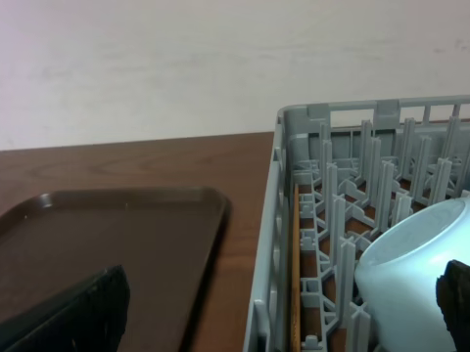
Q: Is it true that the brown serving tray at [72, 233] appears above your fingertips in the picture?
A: yes
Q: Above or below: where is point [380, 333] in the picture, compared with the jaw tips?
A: below
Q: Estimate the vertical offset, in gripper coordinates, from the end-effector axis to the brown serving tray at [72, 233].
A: down: 15.7 cm
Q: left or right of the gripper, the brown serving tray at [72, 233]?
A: left
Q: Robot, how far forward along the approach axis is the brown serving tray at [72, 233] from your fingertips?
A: approximately 25.2 cm
